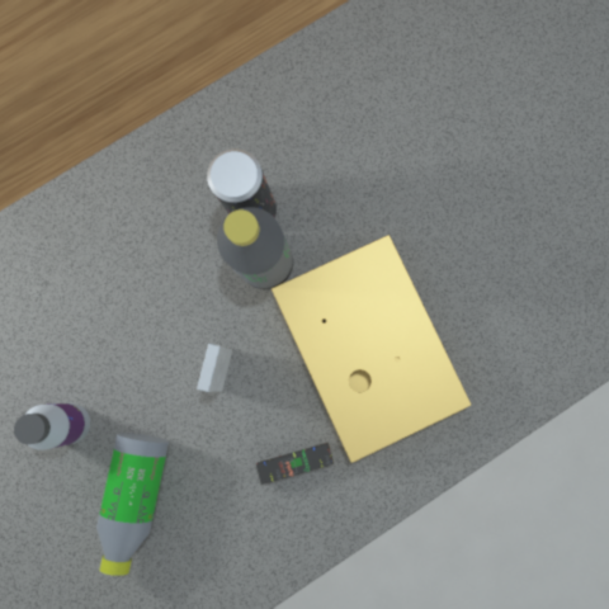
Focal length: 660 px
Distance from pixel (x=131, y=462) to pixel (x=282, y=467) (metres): 0.156 m
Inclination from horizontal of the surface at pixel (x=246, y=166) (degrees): 1 deg
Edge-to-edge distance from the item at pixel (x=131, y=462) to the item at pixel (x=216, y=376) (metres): 0.069 m
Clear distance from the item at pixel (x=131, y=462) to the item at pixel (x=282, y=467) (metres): 0.096 m
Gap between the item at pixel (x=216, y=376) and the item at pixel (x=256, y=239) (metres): 0.075 m
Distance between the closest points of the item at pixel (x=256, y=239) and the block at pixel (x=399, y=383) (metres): 0.004 m
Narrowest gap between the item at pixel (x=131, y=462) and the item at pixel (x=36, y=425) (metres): 0.042 m
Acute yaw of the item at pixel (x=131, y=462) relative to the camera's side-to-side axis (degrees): 79 deg
